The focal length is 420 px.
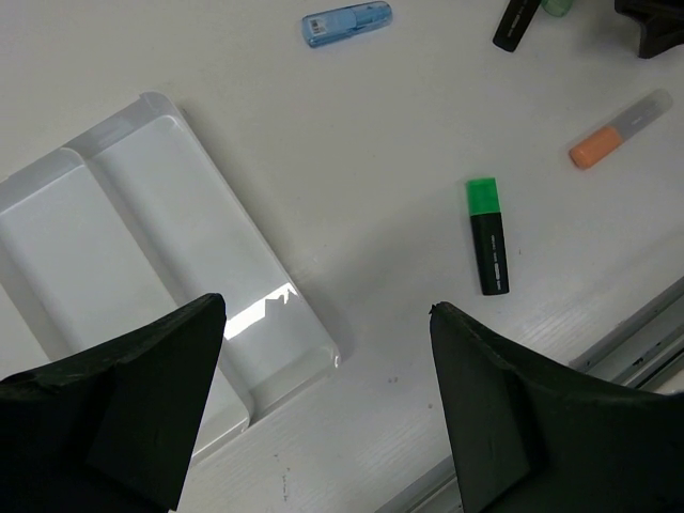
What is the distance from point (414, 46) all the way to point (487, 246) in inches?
7.87

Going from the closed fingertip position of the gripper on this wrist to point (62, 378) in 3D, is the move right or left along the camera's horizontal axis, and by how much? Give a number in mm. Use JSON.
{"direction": "left", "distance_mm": 44}

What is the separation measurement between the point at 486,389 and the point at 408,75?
36.1cm

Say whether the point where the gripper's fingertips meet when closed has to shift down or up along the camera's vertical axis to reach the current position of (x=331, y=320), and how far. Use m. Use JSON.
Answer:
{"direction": "down", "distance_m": 0.035}

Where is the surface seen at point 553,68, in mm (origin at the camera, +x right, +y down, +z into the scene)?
(205, -186, 403)

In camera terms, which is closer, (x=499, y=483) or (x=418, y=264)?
(x=499, y=483)

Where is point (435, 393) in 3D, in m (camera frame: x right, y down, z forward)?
(0.082, 0.117, 0.367)

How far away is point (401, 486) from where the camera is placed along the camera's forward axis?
1.176 feet

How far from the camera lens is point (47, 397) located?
0.204 feet

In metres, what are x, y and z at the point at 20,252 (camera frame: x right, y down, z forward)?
(-0.266, -0.006, 0.344)

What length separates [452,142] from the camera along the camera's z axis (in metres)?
0.388

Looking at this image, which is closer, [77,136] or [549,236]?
[77,136]

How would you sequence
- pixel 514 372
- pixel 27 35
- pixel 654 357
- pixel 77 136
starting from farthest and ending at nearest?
pixel 654 357 > pixel 27 35 > pixel 77 136 > pixel 514 372

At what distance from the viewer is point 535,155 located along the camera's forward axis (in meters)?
0.394

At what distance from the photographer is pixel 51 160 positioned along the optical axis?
1.104ft

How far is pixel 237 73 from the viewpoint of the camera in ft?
1.233

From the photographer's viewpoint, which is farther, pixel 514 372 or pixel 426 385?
pixel 426 385

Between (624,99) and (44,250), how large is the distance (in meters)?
0.549

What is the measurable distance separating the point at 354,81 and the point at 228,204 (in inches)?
6.35

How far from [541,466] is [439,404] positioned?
0.319 m

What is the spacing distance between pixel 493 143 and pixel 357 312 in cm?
20.2

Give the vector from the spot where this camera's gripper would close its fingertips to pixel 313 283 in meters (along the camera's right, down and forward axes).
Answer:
(-0.019, 0.004, 0.216)

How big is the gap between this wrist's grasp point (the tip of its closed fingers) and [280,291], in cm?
21.7

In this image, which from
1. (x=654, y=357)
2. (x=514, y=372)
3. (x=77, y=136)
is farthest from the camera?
(x=654, y=357)

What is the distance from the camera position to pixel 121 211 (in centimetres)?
35.4

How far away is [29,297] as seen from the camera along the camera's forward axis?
341 millimetres

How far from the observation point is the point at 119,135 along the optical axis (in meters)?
0.352
